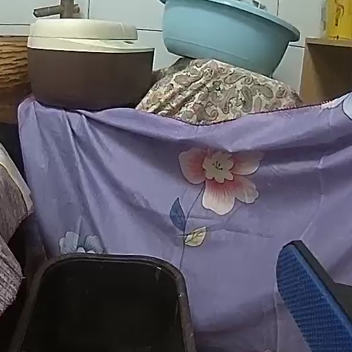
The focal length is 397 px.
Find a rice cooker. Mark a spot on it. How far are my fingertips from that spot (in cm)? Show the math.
Where the fingertips would meet: at (122, 242), depth ≈ 12.9 cm
Rice cooker: at (88, 67), depth ≈ 76.3 cm
Ahead = object depth - fingertip depth = 76.3 - 12.9 = 63.4 cm
Right of the fingertips ≈ -6.0 cm
Down from the fingertips ≈ -16.4 cm
Distance = √(ahead² + right² + down²) = √(63.4² + (-6.0)² + (-16.4)²) = 65.8 cm
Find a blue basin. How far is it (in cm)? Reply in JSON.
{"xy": [220, 32], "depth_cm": 79.4}
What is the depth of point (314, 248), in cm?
46.2
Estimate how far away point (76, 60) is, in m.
0.758
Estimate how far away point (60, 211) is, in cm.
80.0
